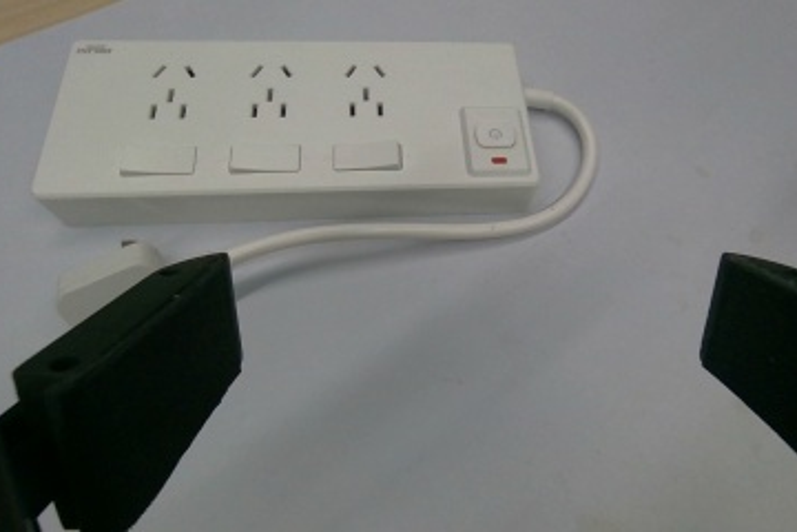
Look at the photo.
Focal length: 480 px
How far does the white power strip at (209, 131) extend at its longest?
approximately 8.2 inches
Which one is farther, camera-wise: the white plug at (91, 284) or the white power strip at (209, 131)?
the white power strip
What distance is there between the white power strip at (209, 131) and the white plug at (91, 284)?
approximately 3.2 inches
